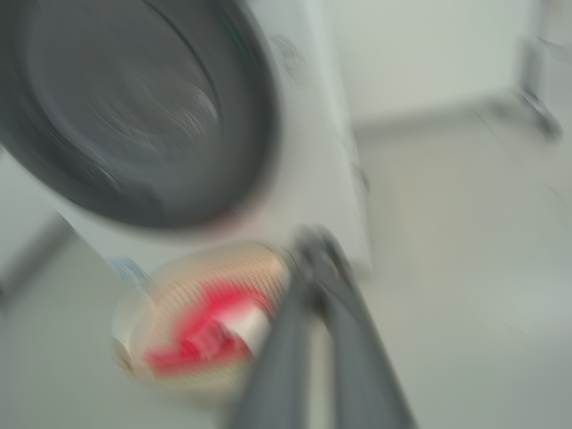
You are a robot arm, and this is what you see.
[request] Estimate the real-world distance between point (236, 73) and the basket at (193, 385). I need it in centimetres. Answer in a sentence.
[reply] I'd say 43.7 cm.
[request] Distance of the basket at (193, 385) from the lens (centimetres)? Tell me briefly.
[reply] 44.1 cm from the camera.
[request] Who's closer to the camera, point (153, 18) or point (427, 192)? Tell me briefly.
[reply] Point (153, 18), by the look of it.
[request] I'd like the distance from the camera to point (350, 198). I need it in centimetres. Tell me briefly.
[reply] About 48.1 cm from the camera.
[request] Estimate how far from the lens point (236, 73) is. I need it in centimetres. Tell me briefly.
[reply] 34.4 cm, roughly.
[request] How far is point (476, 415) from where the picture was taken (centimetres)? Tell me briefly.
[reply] 36.0 cm from the camera.
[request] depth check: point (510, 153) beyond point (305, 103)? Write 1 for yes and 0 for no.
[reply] 1
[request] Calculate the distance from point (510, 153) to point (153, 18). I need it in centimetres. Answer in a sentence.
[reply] The distance is about 87.8 cm.
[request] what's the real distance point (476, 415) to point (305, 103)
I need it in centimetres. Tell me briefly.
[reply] Around 46.8 cm.
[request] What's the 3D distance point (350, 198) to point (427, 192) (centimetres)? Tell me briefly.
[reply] Straight line: 36.7 cm.
